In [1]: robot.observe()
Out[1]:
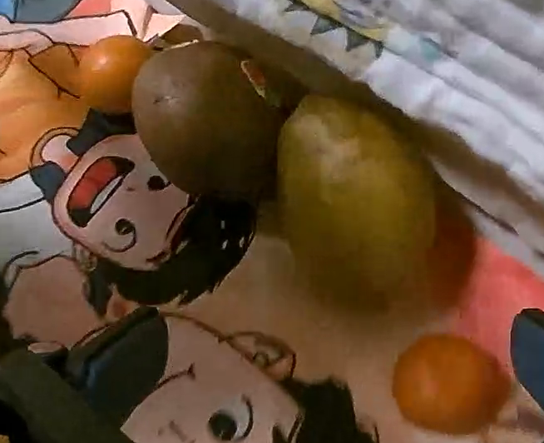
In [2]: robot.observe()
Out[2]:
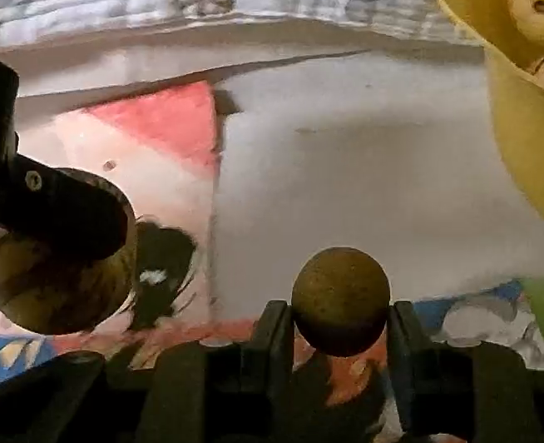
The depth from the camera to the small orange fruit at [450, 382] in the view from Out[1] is 7.6 inches.
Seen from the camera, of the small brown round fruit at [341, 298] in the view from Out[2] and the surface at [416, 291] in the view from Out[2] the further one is the surface at [416, 291] in the view from Out[2].
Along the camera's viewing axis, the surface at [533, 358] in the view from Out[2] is 8.1 inches out.
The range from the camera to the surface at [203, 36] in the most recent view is 12.4 inches.
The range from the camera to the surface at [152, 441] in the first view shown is 7.5 inches.
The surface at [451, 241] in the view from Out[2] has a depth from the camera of 10.4 inches.
